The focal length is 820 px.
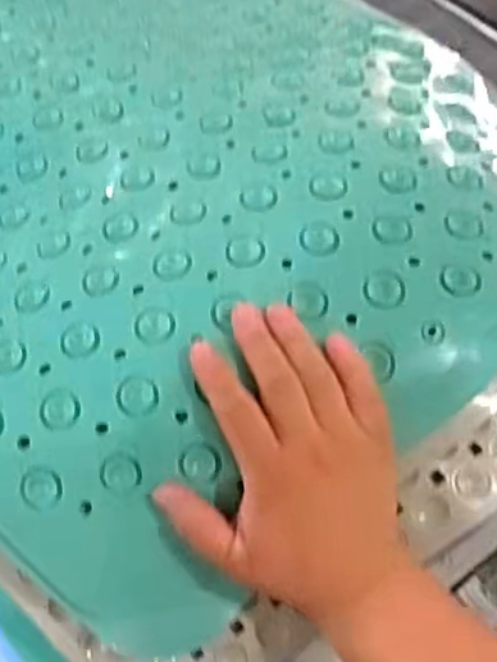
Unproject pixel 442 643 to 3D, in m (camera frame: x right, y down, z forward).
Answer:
(0.099, 0.162, 0.421)

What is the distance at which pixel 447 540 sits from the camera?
0.48 metres

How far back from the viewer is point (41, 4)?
66.0 centimetres

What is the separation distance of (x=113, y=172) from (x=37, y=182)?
5.4cm

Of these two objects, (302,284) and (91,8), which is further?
(91,8)

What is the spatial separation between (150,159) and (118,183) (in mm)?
28

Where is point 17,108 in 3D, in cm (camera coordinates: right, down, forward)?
(-16.8, -15.9, 58.7)

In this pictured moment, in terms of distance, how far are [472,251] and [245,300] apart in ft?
0.45

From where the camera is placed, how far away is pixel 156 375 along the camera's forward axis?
0.45 meters

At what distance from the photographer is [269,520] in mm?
419

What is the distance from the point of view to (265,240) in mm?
489

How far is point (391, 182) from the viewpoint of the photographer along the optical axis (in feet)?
1.70

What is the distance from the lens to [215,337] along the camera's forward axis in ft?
1.49

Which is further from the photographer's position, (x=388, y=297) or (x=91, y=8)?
(x=91, y=8)

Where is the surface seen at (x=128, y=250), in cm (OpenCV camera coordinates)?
(-7.4, -4.8, 49.4)

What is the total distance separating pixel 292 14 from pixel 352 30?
56 millimetres

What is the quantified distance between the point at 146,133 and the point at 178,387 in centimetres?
20.4

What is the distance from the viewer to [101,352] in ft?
1.49

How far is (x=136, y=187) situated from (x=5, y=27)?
21.3cm

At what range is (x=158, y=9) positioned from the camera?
682mm
